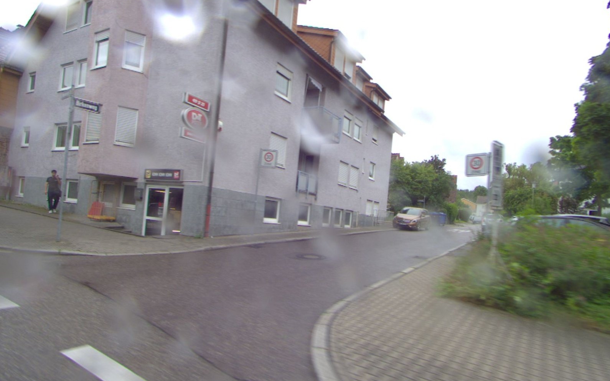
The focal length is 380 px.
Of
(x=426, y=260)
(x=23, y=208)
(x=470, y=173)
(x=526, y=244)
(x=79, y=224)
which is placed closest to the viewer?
(x=526, y=244)

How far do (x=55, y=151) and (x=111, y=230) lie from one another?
836 cm

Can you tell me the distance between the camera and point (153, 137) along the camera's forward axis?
1400 centimetres

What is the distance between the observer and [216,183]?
41.9 ft

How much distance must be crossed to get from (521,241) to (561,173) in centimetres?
2584

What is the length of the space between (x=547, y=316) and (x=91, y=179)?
16.5 metres

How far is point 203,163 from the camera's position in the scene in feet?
41.0

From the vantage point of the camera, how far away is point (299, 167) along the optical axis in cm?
1937

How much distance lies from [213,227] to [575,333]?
1003 centimetres

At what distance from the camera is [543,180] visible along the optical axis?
2564 inches

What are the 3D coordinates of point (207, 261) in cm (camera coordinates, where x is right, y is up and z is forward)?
(-231, -162, 878)

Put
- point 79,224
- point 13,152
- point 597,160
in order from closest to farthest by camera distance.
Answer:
point 79,224, point 597,160, point 13,152

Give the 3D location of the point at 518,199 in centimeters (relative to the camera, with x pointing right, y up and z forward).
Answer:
(3007, -133, 5474)

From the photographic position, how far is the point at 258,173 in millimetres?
14446

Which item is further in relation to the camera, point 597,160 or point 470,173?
point 597,160

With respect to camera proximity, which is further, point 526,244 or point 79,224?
point 79,224

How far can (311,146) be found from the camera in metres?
19.3

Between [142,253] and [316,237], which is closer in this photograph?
[142,253]

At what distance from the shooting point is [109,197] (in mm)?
14994

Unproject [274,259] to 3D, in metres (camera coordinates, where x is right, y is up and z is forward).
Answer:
(-0.81, -1.74, 9.84)

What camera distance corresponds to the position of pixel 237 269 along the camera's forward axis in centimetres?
800

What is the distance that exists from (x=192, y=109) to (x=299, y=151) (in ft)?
20.6

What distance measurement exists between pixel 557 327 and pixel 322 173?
46.2ft
